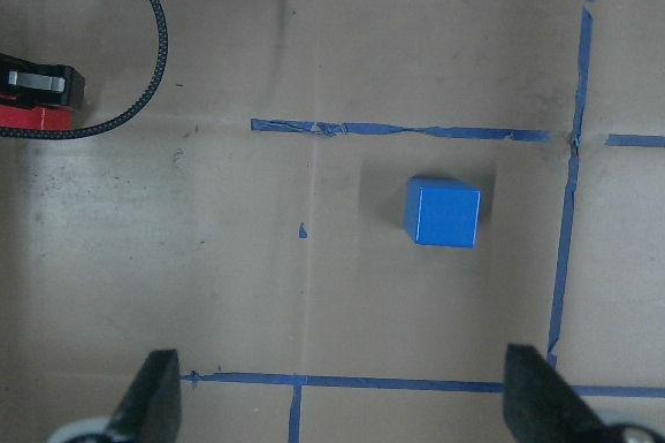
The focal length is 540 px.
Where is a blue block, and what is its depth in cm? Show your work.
Location: (441, 218)
Endpoints: (439, 246), (445, 179)
Size in pixels = √((445 - 439)² + (246 - 179)²) = 67 px
Physical size ≈ 5.6 cm
Distance = focal length · physical size / size in pixels = 540 · 5.6 / 67 = 45.1 cm
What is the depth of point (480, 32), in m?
0.466
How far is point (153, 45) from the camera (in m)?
0.469
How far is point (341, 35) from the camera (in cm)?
46.7
